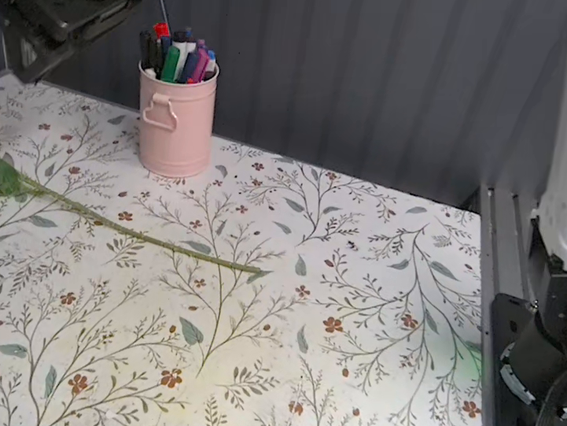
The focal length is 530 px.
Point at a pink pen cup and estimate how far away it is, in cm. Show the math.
Pixel: (176, 107)
Edge pixels: (171, 177), (177, 84)
Apparent size = √((177 - 171)² + (177 - 84)²) = 93 px
Real size ≈ 10.7 cm
Depth = focal length × real size / apparent size = 530 × 10.7 / 93 = 61.0 cm
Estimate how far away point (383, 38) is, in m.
0.659
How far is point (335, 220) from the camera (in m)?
0.622
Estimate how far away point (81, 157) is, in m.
0.670
